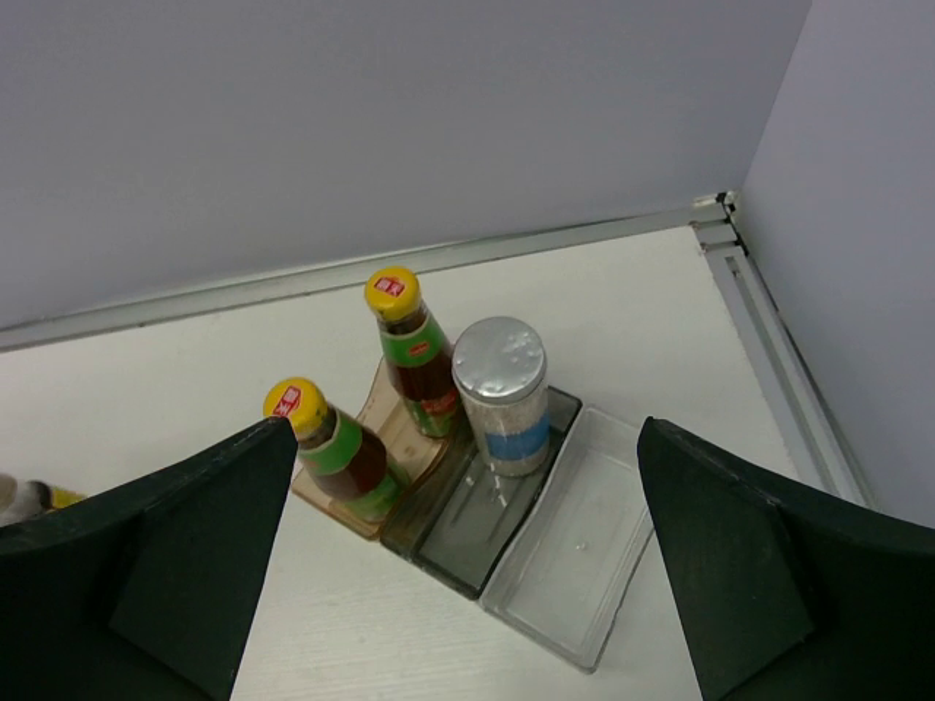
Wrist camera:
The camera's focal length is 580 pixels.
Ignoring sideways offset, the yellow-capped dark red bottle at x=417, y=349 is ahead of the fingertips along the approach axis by 16 cm.
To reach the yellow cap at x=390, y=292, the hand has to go left.
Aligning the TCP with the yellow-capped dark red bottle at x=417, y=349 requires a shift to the left.
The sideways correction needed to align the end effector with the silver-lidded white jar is 2 cm right.
